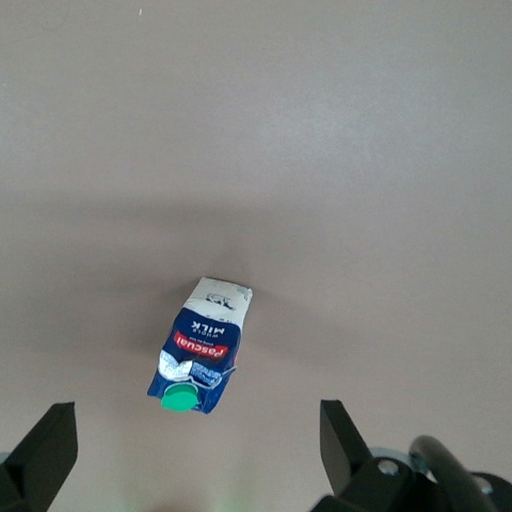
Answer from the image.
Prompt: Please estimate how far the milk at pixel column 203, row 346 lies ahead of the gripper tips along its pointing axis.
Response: 10.0 inches.

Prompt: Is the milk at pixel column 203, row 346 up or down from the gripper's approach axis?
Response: Down.

